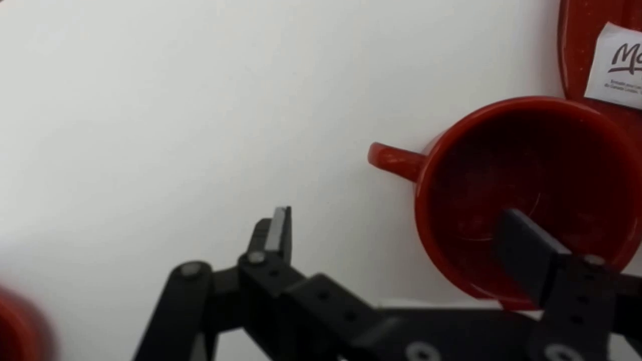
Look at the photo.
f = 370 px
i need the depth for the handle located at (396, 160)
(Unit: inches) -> 7.1 inches
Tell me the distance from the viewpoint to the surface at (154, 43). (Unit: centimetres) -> 26.1 centimetres
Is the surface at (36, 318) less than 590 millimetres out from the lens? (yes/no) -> Yes
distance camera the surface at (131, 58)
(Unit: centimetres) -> 26.6 centimetres
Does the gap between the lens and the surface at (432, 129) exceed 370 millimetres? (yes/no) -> No
